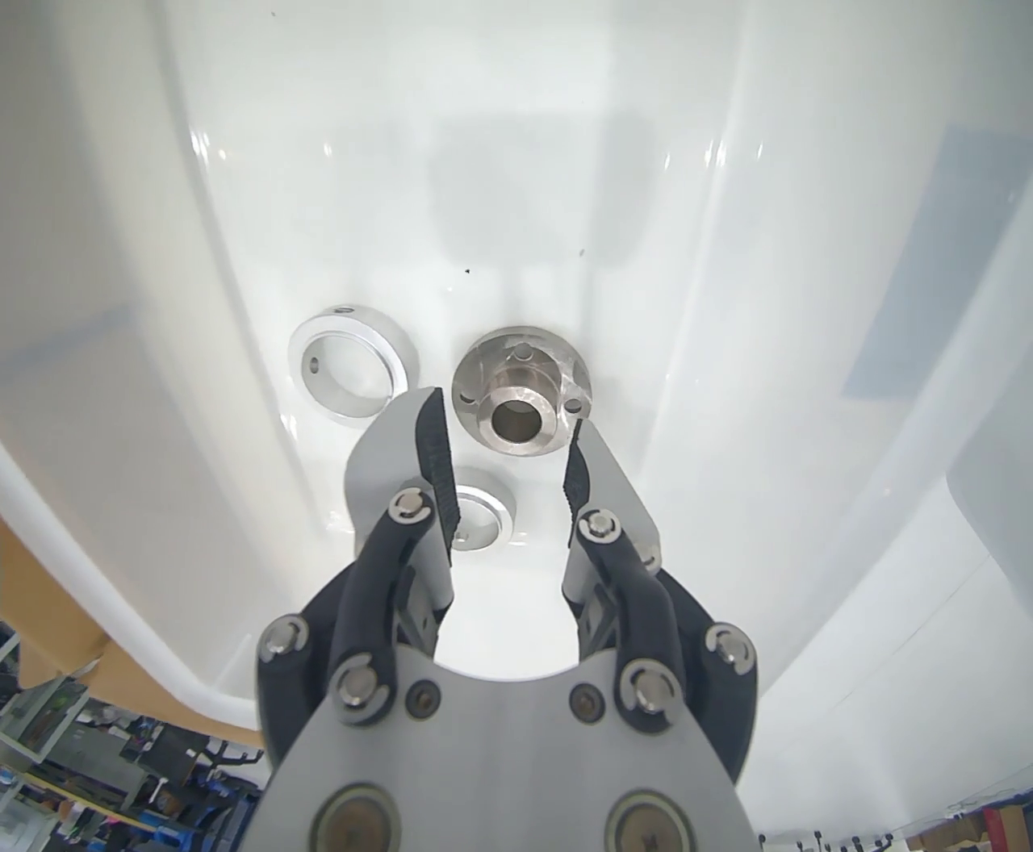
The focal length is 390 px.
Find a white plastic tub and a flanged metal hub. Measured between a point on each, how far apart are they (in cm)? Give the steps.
White plastic tub: pixel (806, 282), depth ≈ 12.6 cm
Flanged metal hub: pixel (520, 386), depth ≈ 13.5 cm
Difference in the image plane ≈ 10.3 cm
Depth difference = 13.5 - 12.6 = 0.9 cm
Straight-line distance = sqrt(difference in the image plane^2 + depth difference^2) = sqrt(10.3^2 + 0.9^2) = 10.3 cm
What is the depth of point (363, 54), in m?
0.106
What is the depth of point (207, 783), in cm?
279.9
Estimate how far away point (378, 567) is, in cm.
7.9
